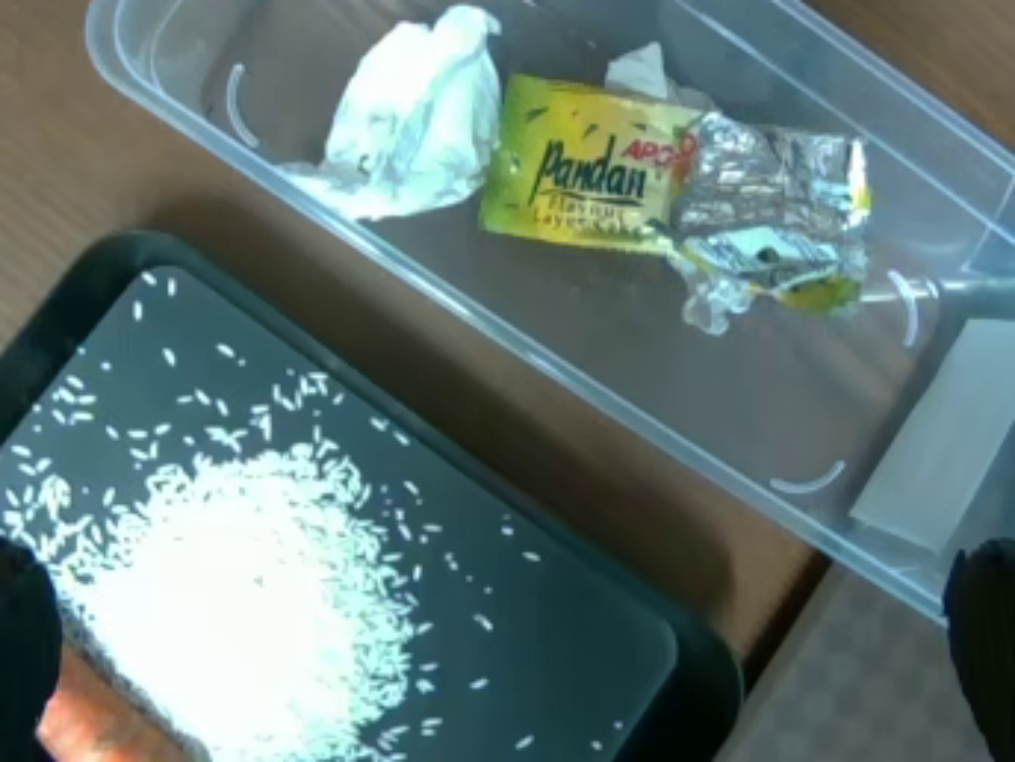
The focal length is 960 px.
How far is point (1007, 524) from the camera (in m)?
0.30
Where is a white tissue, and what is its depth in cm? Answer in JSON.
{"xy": [414, 122], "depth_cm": 32.6}
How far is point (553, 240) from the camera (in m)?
0.34
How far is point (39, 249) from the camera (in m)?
0.34
